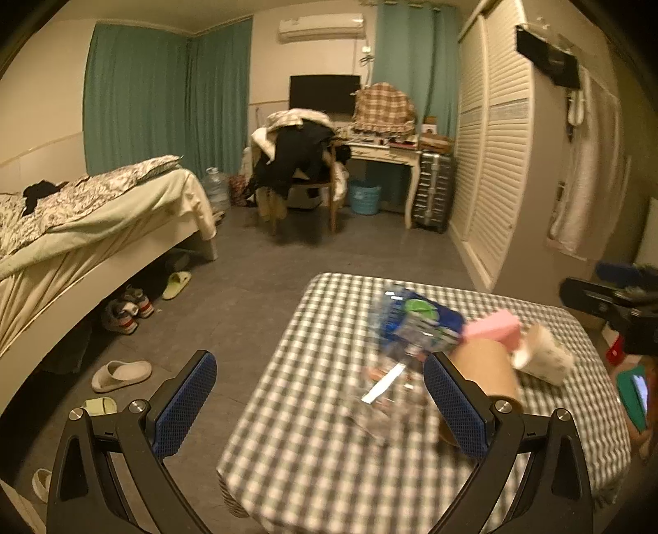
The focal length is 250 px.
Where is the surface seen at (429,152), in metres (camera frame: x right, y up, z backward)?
(0.934, 1.084, -1.777)

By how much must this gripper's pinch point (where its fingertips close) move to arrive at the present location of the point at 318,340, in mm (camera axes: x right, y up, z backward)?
(0, -39, -181)

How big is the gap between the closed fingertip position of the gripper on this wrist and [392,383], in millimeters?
113

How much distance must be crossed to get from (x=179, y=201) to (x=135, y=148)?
184.3 centimetres

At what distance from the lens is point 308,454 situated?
187mm

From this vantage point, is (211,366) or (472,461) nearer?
(211,366)

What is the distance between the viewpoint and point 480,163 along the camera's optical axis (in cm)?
135.7

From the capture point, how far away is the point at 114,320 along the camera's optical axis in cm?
87.6

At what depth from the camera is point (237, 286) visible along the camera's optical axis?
1.296m

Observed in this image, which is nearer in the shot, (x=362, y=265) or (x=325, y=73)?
(x=362, y=265)

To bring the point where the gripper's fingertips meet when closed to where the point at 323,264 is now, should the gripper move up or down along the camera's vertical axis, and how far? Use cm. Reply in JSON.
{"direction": "up", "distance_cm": 13.8}

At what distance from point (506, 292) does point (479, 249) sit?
492mm

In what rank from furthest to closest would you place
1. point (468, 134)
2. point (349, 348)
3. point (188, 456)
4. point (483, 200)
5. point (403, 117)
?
point (403, 117)
point (468, 134)
point (483, 200)
point (188, 456)
point (349, 348)

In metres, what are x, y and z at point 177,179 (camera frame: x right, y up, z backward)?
(-0.675, 0.488, -1.009)

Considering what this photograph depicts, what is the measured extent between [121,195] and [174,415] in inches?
42.79

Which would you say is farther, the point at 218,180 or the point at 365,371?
the point at 218,180

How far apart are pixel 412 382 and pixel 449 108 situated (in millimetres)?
2603

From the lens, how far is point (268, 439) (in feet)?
0.648

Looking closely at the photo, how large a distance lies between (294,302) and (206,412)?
66.6cm

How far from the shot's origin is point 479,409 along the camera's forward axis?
6.3cm

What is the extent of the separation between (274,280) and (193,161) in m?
2.639

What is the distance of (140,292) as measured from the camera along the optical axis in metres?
1.005

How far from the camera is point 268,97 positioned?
86.87 inches

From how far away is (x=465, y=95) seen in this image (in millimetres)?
1484

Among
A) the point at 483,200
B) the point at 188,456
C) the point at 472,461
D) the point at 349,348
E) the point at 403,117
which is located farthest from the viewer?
the point at 403,117

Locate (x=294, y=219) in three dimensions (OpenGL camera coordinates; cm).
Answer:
(-21.3, 55.4, -220.5)

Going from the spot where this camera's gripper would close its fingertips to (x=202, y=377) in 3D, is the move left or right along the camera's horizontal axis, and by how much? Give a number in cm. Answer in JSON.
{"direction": "left", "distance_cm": 4.7}
